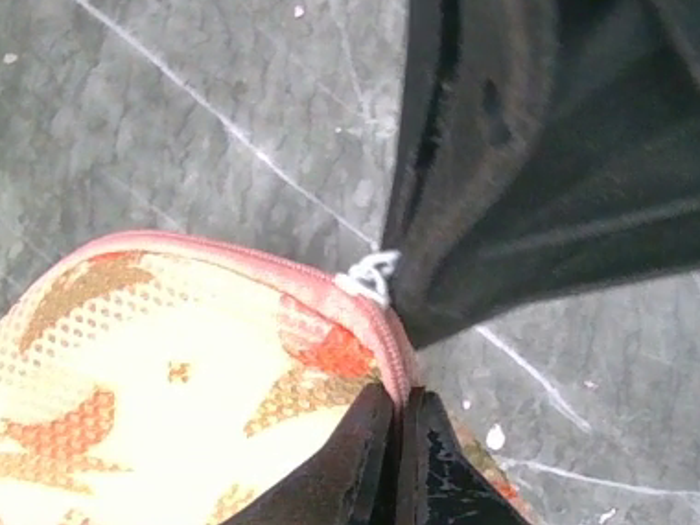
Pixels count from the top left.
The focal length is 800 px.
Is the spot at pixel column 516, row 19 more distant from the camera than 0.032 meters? Yes
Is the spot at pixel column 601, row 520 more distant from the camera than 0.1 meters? Yes
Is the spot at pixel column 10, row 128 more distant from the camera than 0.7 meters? No
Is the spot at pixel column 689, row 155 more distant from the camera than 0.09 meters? Yes
